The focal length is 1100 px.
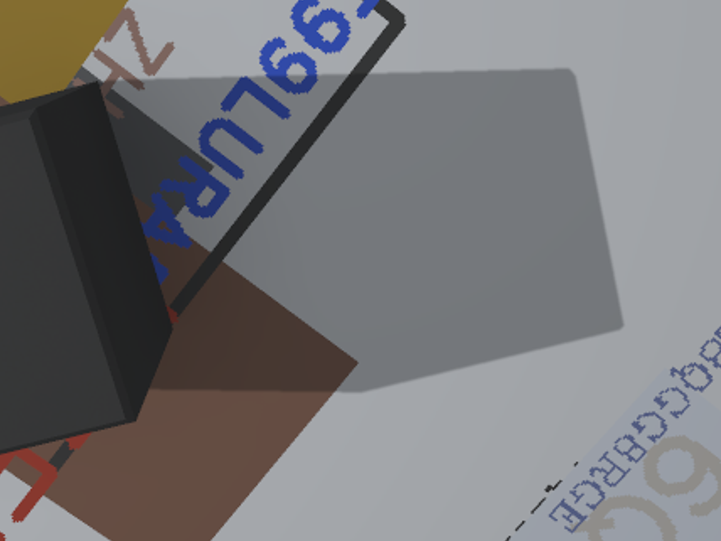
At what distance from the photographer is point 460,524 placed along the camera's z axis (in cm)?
28.8

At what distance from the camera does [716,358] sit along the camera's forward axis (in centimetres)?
28.0

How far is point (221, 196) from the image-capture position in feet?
0.865

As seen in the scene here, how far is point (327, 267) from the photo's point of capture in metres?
0.269

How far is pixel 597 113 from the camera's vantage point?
0.862ft

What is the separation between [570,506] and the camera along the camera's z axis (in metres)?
0.288

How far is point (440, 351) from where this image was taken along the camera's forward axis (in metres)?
0.276

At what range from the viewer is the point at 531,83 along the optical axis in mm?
260
